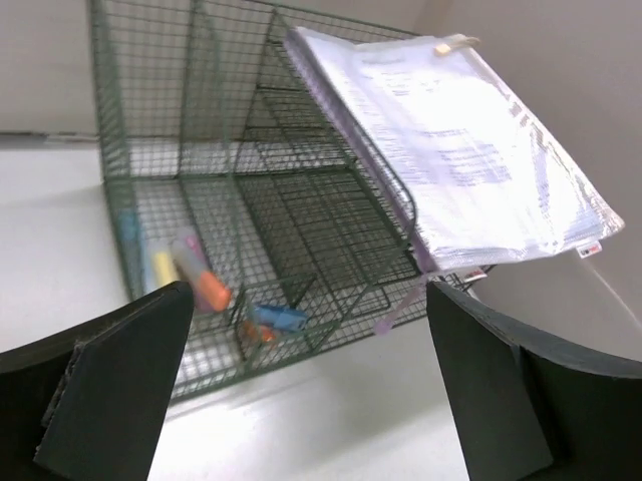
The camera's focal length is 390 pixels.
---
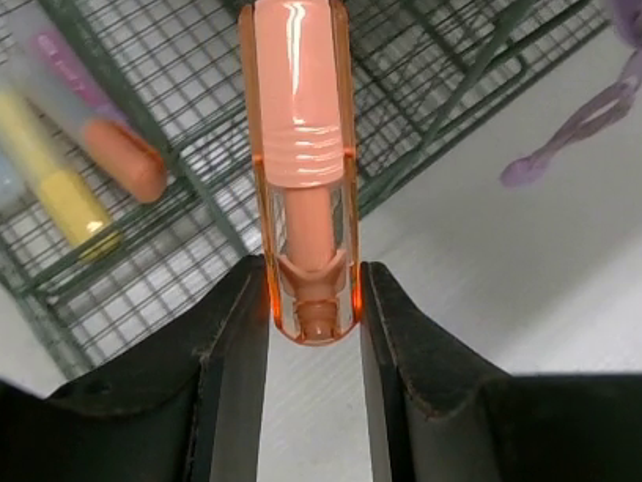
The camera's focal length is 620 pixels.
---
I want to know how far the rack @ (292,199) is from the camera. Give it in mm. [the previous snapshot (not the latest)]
599 millimeters
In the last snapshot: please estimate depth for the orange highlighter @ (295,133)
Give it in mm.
140 millimeters
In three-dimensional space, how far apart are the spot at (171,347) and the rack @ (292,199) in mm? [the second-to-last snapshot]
481 millimeters
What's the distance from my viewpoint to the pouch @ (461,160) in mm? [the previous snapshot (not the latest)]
403 millimeters
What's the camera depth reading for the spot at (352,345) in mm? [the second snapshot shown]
327 millimeters
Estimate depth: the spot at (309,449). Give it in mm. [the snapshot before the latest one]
390 millimeters
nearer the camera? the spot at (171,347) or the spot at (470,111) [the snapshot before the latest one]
The spot at (171,347)
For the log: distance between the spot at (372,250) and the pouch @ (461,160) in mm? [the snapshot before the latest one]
224 millimeters
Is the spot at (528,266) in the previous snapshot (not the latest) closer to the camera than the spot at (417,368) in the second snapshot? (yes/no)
No
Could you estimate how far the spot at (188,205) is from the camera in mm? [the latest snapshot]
331 millimeters
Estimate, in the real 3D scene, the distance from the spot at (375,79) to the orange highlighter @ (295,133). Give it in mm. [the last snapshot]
231 millimeters
